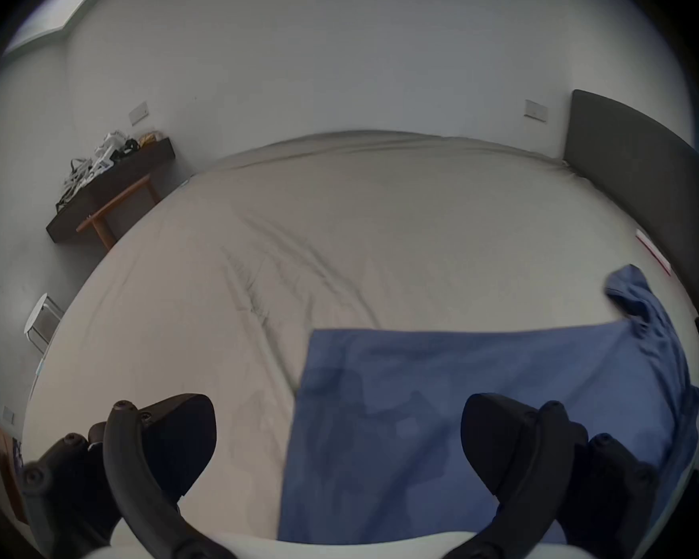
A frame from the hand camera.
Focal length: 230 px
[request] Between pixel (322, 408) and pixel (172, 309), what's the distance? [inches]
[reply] 9.6 in
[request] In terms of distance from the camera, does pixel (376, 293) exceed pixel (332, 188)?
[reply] No
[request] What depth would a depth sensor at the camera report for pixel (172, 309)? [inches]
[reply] 9.6 in
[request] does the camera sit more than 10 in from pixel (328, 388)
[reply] No
